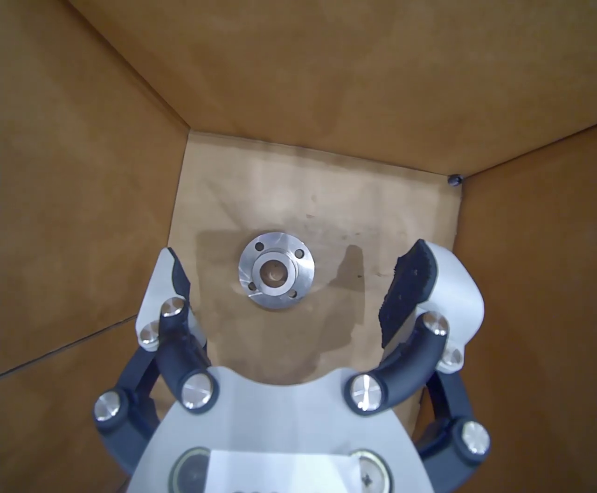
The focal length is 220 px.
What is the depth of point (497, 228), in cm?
12.5
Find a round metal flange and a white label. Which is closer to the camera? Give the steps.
Round metal flange: at (276, 266), depth: about 16.0 cm
White label: at (233, 471), depth: about 4.3 cm
Depths: 4.3 < 16.0
Closer to the camera: white label
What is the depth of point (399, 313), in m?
0.086
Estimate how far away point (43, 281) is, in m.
0.090
